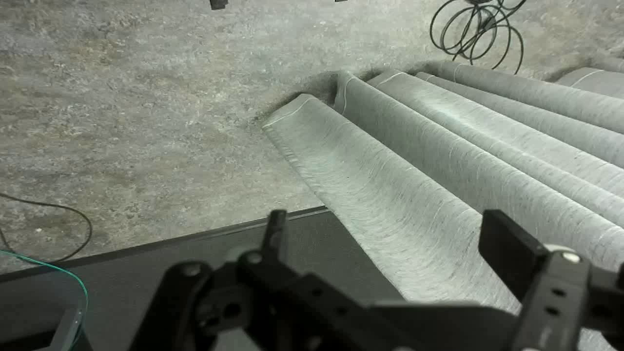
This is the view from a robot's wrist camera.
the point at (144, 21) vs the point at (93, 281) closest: point at (144, 21)
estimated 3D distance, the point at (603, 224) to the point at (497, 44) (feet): 4.5
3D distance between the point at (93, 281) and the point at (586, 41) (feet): 8.5
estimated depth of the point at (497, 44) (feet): 5.3
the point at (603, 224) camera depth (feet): 1.6
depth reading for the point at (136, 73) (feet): 4.2
